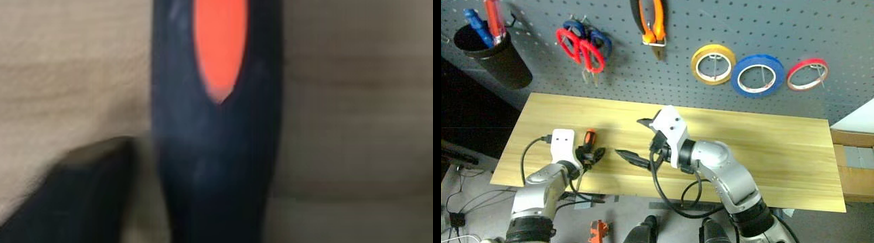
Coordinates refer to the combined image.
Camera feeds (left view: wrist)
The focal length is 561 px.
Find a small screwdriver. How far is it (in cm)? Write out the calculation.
Position in the image: (215, 122)
Opposite edges: (150, 119), (280, 119)
Size in the image = 280 − 150 = 130 px
Real size ≈ 2.2 cm
Depth = focal length × real size ÷ size in the image = 561 × 2.2 ÷ 130 = 9.5 cm
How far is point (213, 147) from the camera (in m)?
0.091
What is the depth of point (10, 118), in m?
0.112
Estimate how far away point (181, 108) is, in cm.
9.3
